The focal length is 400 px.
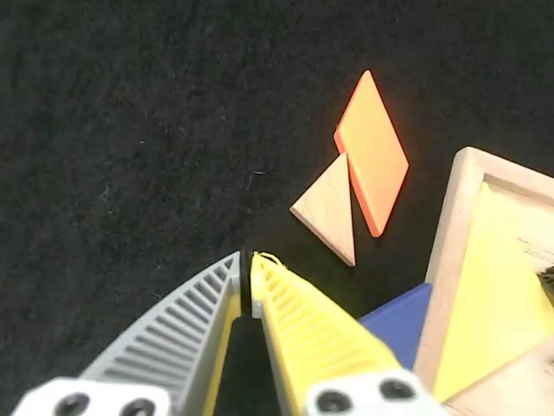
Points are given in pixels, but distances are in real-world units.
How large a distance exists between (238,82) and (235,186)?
0.048m

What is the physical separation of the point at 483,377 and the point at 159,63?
0.616 ft

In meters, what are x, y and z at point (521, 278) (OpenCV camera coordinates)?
(0.102, 0.030, 0.171)

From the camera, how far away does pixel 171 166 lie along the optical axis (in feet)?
0.541

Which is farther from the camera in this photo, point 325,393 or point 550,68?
point 550,68

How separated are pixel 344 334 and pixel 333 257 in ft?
0.245

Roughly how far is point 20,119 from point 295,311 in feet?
0.450

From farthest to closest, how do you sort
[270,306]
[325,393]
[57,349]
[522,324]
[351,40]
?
[351,40]
[522,324]
[57,349]
[270,306]
[325,393]

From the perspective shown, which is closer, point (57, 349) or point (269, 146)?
point (57, 349)

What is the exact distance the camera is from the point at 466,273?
167 millimetres

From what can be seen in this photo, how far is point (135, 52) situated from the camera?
173 mm

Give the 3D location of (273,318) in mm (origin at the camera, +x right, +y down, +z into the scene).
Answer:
(-1, 28, 103)

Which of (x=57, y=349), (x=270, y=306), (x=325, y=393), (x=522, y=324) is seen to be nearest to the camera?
(x=325, y=393)

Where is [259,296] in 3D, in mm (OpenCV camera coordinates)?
(-5, 26, 117)

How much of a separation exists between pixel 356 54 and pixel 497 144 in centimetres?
7.9

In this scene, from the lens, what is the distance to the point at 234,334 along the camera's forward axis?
0.155 metres

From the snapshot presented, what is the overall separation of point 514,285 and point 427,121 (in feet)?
0.263

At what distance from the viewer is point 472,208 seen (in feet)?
0.569

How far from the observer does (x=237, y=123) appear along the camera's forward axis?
0.568 feet

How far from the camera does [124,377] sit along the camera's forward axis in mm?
79

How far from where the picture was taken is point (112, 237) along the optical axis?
15.6cm

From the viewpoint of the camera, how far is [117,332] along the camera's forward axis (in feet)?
0.490

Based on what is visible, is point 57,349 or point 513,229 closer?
point 57,349
